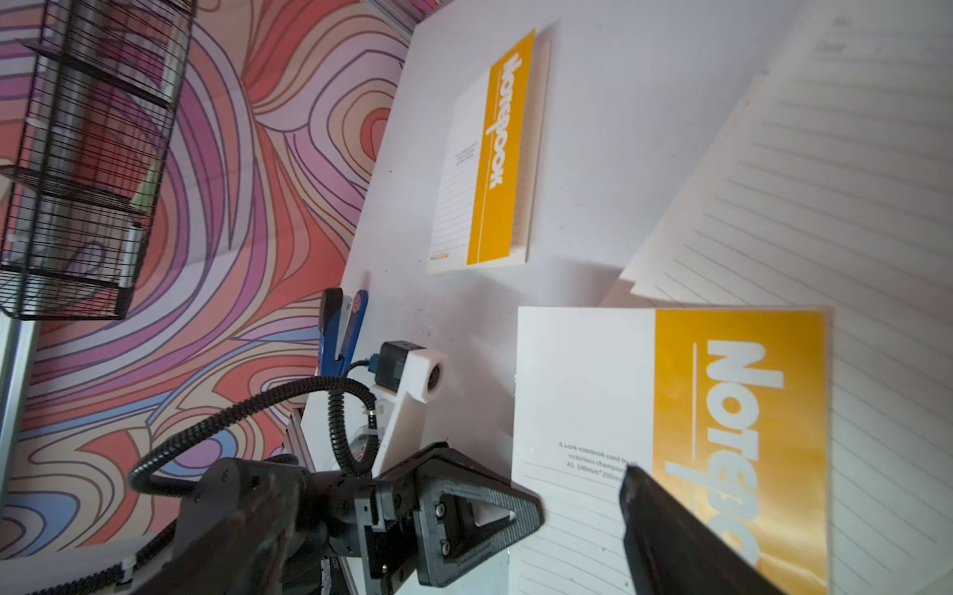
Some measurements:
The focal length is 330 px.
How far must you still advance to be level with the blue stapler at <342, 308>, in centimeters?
37.4 centimeters forward.
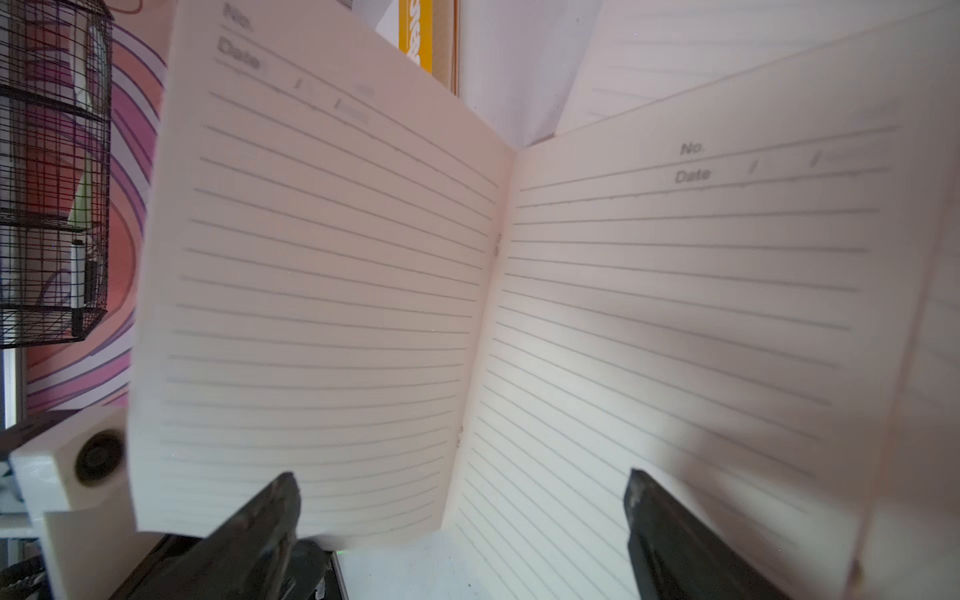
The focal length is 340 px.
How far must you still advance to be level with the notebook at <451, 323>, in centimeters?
8.7 centimeters forward.
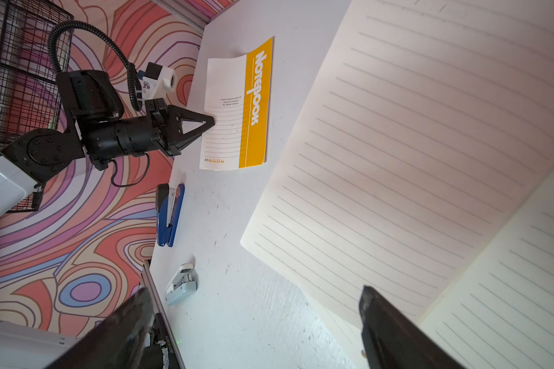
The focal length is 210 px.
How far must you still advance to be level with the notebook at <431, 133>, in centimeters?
6.3 centimeters forward.
